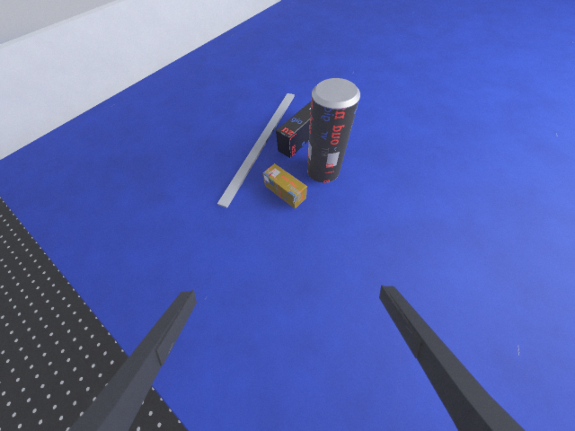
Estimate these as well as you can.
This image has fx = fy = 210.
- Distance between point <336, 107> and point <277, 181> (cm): 12.2
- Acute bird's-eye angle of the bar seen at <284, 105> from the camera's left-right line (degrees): 69
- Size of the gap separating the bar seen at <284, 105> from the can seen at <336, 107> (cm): 9.1
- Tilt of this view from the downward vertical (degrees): 29
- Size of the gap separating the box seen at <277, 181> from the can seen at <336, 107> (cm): 3.2
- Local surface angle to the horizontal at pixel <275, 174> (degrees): 1
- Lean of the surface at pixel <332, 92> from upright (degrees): 90
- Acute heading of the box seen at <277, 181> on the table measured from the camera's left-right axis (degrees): 43
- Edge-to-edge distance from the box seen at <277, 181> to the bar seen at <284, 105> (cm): 3.8
